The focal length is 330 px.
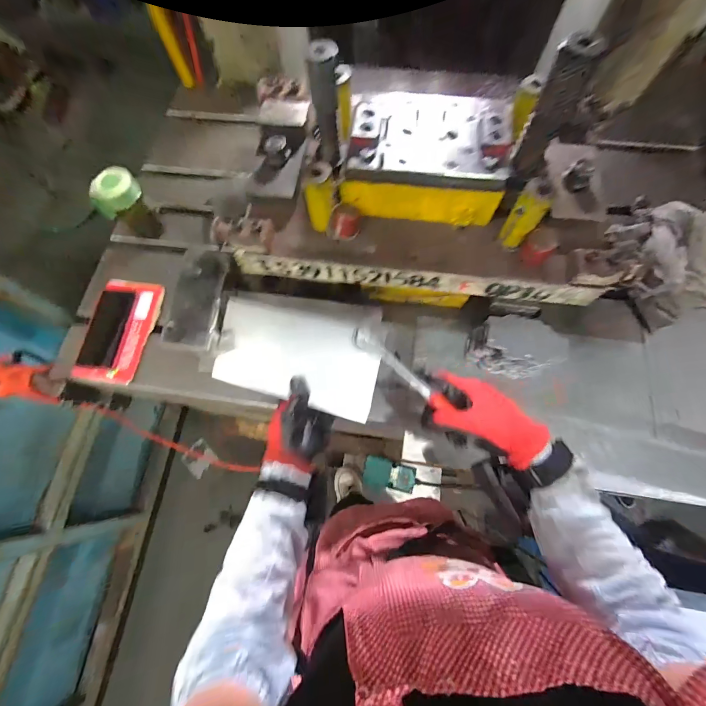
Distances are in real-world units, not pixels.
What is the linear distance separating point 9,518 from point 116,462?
1.153 feet

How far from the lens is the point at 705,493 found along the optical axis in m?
0.504

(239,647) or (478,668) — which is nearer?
(478,668)

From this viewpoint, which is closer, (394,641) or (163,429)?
(394,641)

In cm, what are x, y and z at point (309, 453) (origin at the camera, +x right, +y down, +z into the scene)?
(-5.9, 13.6, 44.1)

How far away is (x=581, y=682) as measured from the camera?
0.171 metres

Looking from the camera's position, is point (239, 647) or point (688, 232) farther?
point (688, 232)

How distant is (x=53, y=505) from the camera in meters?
0.938

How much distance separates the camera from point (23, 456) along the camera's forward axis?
87.3cm

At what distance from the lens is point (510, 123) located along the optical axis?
453 mm

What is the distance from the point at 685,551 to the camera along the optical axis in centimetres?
141.2

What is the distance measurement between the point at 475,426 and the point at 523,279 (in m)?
0.271

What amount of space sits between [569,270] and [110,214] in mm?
839

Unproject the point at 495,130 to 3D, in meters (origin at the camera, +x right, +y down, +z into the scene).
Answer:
(0.200, -0.312, 0.458)

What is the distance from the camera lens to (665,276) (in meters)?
0.584

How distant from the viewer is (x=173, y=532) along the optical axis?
1.452 m

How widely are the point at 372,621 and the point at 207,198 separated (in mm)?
819

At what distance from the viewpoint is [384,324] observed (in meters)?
0.602

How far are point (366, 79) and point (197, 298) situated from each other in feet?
4.040

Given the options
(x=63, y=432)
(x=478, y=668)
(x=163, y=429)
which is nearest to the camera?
(x=478, y=668)

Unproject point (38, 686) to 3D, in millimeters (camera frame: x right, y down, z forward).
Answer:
(-918, 972, 949)

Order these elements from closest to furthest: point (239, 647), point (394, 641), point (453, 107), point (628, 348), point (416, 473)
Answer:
point (394, 641) → point (239, 647) → point (453, 107) → point (628, 348) → point (416, 473)

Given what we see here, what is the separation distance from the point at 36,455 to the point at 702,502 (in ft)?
4.830
